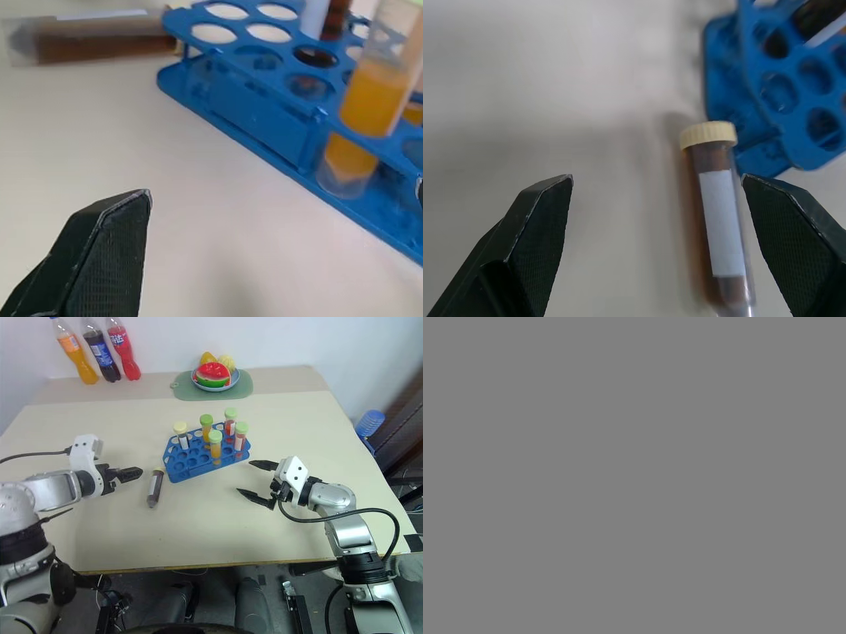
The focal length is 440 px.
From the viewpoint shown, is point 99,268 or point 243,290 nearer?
point 99,268

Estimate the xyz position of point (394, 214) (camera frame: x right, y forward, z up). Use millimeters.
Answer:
(96, 221, -29)

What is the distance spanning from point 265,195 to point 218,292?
0.224 feet

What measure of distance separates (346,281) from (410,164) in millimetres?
61

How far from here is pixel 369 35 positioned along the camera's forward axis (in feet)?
0.614

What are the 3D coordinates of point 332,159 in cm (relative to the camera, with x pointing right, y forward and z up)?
(6.2, 22.3, -0.1)

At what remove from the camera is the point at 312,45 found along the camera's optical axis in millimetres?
271

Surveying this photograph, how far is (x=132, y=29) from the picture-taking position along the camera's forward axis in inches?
11.71

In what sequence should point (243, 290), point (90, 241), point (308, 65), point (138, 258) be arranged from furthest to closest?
point (308, 65), point (243, 290), point (138, 258), point (90, 241)

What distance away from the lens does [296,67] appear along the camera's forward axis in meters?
0.246

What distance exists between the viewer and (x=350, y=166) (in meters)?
0.218

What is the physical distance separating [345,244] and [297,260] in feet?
0.096

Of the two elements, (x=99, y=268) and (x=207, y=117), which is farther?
(x=207, y=117)

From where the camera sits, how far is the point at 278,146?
0.241 meters

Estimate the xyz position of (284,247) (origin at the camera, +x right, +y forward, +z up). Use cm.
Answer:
(3.5, 20.6, -4.3)

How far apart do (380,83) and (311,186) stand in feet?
0.228

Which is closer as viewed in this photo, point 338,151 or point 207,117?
point 338,151

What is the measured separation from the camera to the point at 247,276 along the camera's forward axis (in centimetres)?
19.0

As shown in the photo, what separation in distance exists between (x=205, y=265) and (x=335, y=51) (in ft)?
0.515

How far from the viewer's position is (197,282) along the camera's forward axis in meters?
0.184

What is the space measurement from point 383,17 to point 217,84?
105 mm

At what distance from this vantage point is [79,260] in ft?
0.225

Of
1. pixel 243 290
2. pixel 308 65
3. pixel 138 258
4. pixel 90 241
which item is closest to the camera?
pixel 90 241
